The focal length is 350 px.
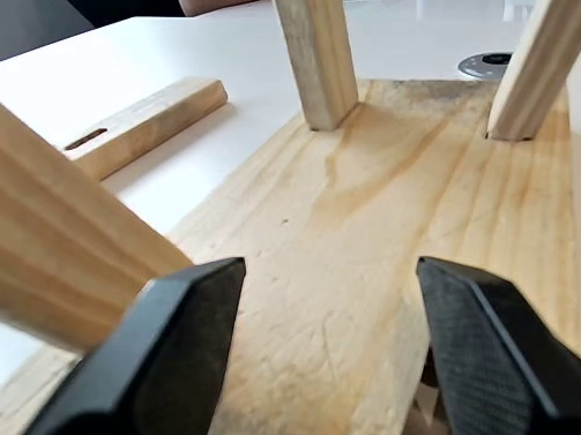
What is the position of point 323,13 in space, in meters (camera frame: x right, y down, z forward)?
(0.016, -0.096, 0.177)

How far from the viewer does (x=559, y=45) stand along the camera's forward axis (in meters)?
0.136

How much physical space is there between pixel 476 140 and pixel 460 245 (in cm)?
7.4

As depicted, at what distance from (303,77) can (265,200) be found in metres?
0.072

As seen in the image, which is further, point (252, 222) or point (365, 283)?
point (252, 222)

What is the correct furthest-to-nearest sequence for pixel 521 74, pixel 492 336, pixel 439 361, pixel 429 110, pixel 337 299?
pixel 429 110
pixel 521 74
pixel 337 299
pixel 439 361
pixel 492 336

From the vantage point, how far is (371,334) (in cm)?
9.9

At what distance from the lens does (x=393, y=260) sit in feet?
0.394

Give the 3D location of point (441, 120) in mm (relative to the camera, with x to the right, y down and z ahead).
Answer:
(82, -52, 190)

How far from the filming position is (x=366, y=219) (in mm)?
139

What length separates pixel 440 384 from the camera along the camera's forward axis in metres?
0.076

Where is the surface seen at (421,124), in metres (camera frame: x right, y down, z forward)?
(0.071, -0.050, 0.190)

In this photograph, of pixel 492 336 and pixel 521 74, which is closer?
pixel 492 336

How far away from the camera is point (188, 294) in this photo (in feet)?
0.224

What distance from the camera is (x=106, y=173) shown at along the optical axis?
0.793 feet

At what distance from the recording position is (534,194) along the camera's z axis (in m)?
0.133

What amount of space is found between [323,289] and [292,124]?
0.434 ft

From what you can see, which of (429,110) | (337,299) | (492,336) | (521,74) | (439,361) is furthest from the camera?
(429,110)

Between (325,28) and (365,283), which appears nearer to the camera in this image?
(365,283)

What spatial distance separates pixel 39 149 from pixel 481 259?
0.132 metres

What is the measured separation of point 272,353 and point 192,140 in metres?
0.196

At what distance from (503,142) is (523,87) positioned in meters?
0.024

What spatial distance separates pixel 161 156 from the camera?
25.0 centimetres
